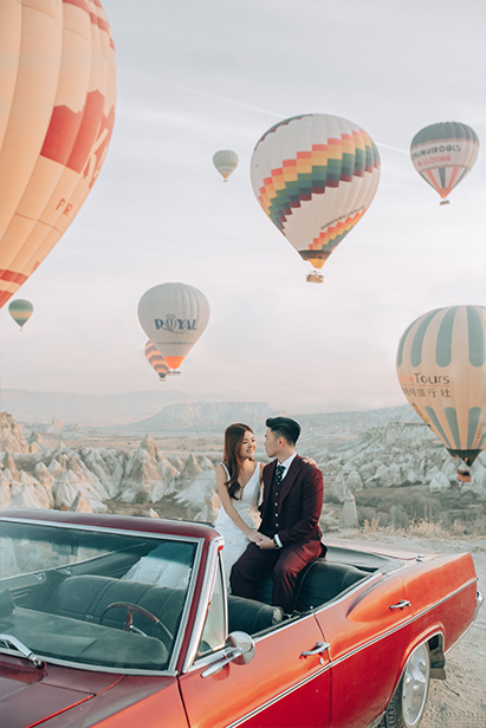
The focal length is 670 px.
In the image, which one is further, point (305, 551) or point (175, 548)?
point (305, 551)

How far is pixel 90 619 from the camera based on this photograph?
8.42 ft

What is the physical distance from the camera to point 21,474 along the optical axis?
701 inches

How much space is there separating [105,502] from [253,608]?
17354 millimetres

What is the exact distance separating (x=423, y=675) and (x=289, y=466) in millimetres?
1398

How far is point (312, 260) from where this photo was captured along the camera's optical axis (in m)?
23.8

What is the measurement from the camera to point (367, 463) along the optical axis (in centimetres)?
2905

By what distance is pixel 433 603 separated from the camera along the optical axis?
12.6 ft

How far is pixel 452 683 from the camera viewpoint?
433 centimetres

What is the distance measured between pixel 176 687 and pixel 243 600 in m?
0.88

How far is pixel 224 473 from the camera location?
4340mm

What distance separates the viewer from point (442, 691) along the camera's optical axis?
4.20 meters

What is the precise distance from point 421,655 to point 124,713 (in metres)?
2.33

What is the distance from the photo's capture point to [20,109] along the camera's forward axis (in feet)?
32.0

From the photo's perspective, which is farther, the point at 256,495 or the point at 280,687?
the point at 256,495

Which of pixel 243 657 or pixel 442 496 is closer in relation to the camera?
pixel 243 657

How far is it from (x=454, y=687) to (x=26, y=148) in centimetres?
901

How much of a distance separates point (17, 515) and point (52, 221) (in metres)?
8.90

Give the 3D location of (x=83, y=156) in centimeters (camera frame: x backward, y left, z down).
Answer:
(-1096, 260, -338)

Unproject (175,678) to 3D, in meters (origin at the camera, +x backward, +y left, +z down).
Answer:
(-2.25, 0.23, 1.05)

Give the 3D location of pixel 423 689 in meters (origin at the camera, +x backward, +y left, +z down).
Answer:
(-3.82, -1.03, 1.85)

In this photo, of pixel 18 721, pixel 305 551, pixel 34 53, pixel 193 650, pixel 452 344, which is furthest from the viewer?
pixel 452 344

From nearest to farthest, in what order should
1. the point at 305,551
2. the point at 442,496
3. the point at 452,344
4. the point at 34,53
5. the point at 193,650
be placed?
the point at 193,650 → the point at 305,551 → the point at 34,53 → the point at 452,344 → the point at 442,496
